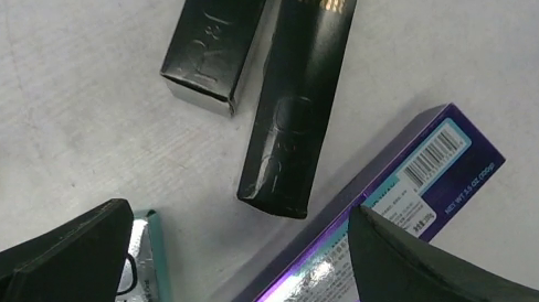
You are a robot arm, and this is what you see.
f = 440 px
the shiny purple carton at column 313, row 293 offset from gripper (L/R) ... Right 0.037 metres
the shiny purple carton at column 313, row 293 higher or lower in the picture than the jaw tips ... Lower
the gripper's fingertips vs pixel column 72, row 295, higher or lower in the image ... Higher
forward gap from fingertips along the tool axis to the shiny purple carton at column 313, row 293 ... 0.013 metres
